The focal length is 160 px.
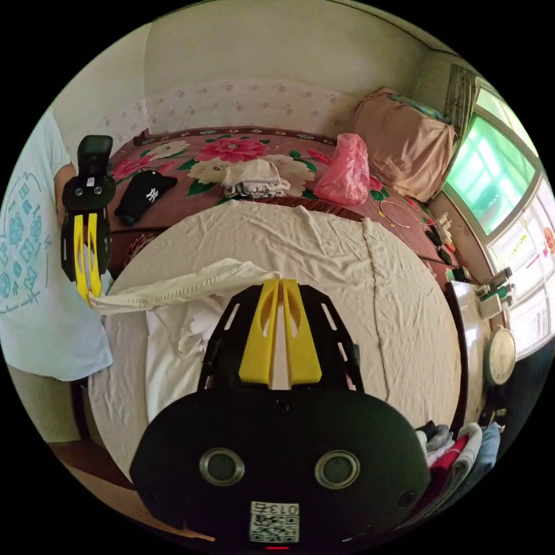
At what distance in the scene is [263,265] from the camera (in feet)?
1.25

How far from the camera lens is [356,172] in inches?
21.85

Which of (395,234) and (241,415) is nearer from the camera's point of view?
(241,415)

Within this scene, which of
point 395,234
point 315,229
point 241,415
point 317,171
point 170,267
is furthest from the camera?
point 317,171

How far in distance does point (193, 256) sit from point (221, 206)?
197mm

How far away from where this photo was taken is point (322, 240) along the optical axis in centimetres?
44.0

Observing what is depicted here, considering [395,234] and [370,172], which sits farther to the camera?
[370,172]

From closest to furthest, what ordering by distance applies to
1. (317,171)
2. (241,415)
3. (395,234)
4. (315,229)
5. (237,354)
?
1. (241,415)
2. (237,354)
3. (315,229)
4. (395,234)
5. (317,171)

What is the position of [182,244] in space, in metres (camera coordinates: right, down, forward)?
(-0.254, -0.102, 0.380)

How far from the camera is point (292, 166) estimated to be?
2.656ft

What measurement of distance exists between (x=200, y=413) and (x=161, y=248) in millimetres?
462

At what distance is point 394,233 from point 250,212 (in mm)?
661

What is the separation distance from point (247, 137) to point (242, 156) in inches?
19.19

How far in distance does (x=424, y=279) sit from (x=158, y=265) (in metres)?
0.84

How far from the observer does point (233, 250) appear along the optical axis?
390 millimetres

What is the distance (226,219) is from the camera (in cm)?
43.2

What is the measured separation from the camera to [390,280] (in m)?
0.42

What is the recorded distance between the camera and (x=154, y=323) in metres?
0.29

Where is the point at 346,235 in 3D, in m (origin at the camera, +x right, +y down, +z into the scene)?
(0.209, -0.150, 0.466)

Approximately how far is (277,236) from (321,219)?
6.55 inches

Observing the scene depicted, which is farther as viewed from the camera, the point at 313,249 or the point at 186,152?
the point at 186,152

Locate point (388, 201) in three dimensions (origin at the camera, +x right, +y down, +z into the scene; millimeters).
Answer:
(685, -511, 802)

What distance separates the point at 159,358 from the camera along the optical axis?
25.9 cm
